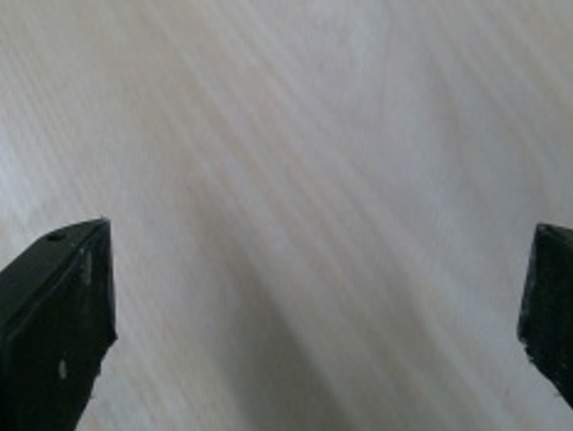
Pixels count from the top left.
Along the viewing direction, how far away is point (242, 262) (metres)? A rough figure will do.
Around 0.14 metres
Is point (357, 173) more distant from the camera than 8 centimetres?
Yes
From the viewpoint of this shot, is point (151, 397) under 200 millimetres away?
Yes
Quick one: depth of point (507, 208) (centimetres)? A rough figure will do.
Around 14 centimetres
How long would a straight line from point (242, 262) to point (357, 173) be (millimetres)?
Around 38 millimetres
